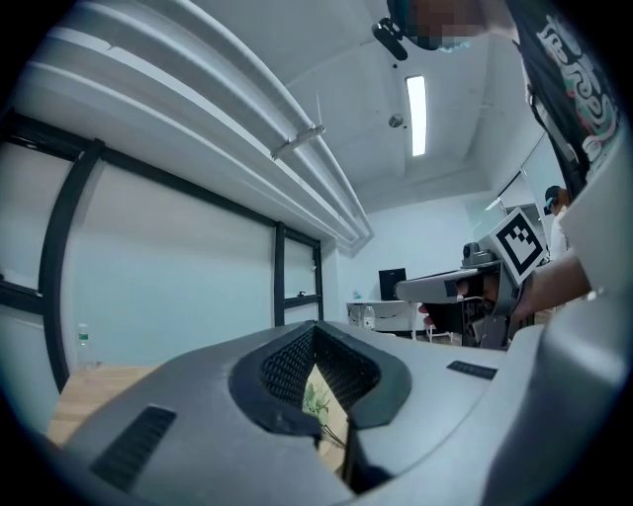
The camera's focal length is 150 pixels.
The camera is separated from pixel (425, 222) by 256cm.
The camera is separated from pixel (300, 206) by 158cm.
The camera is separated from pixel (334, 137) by 214cm.
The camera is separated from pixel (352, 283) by 296cm.
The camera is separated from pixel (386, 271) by 229cm.
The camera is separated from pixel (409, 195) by 280cm.
